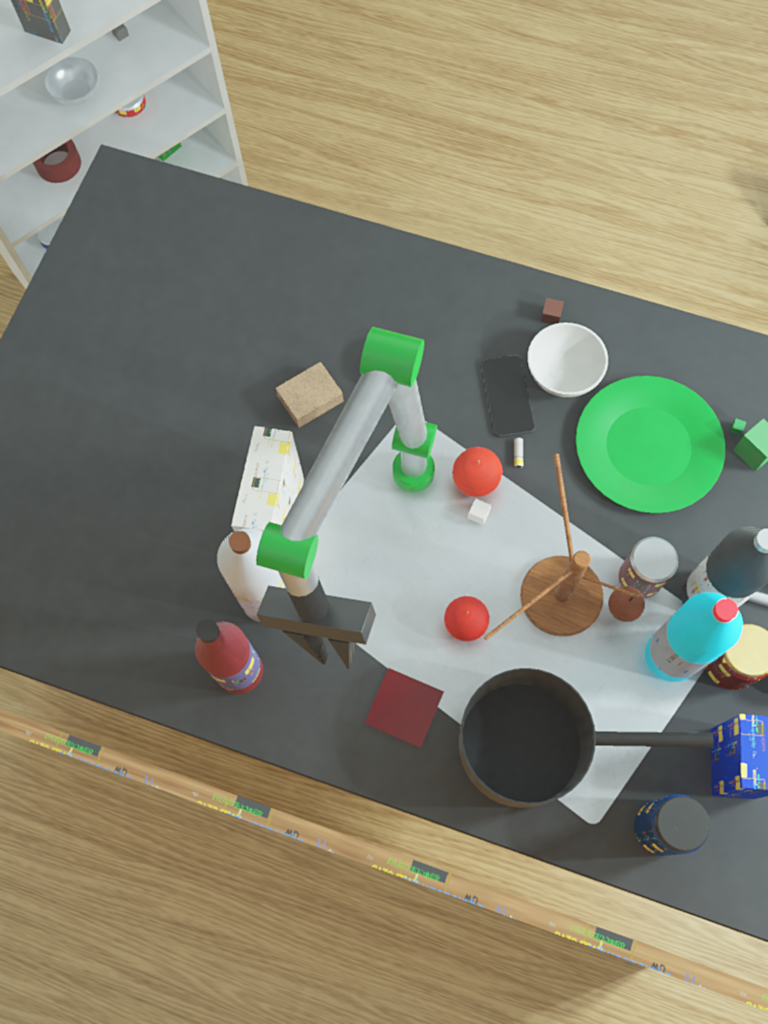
The 3D distance between the bottle at x=694, y=637 and the jar at x=742, y=660 comes to 0.17 m.
The pot at x=540, y=738 lies at roughly 1.68 m from the camera.
The bottle at x=694, y=637 has a depth from the camera of 1.48 m.
Depth-wise, of the jar at x=742, y=660 and the bowl at x=567, y=359, the nearer is the jar.
The point at x=705, y=816 appears at a camera distance of 1.50 m.
The range from the camera to the point at x=550, y=744 is 1.67 m.
The direct distance between the bowl at x=567, y=359 and the pot at x=540, y=738 works out to 0.67 m.
Checking the point at x=96, y=845 against the point at x=598, y=575, the one with less depth is the point at x=598, y=575.
